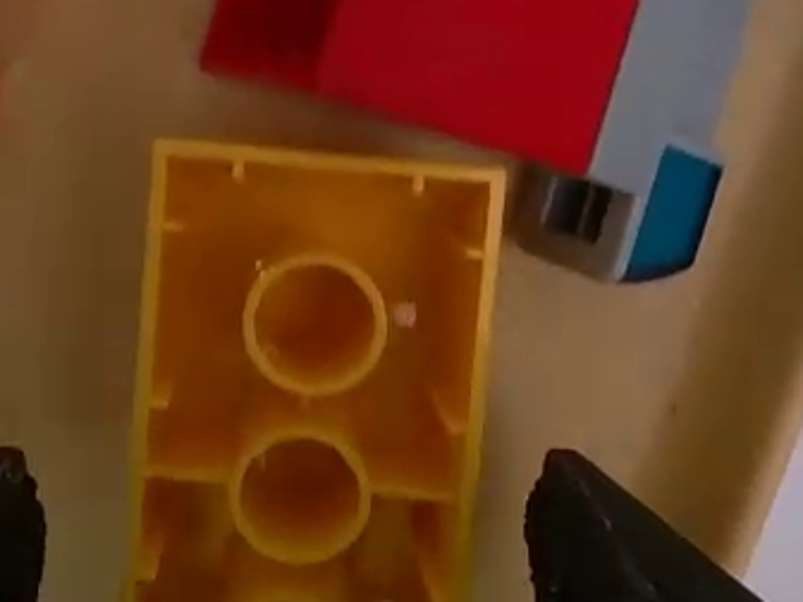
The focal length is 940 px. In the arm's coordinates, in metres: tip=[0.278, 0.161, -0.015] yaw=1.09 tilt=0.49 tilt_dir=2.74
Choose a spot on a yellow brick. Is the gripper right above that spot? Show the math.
Yellow brick: at (316, 407)
Spot straight below the gripper: (281, 502)
Offset right in the image ≈ 0.003 m
Offset up in the image ≈ 0.011 m
Image right, in the arm's axes = (cos(yaw), sin(yaw)) = (cos(1.09), sin(1.09)) = (0.462, 0.887)
Image up, in the arm's axes = (-sin(yaw), cos(yaw)) = (-0.887, 0.462)
Move = offset right × image right + offset up × image up = 0.003 × (0.462, 0.887) + 0.011 × (-0.887, 0.462) = (-0.008, 0.008) m
Target = tip + move = (0.278, 0.161) + (-0.008, 0.008) = (0.270, 0.169) m
Distance to move = √((-0.008)² + 0.008²) = 0.011 m
Lined up (within 0.02 m)? 0.011 < 0.02, so yes
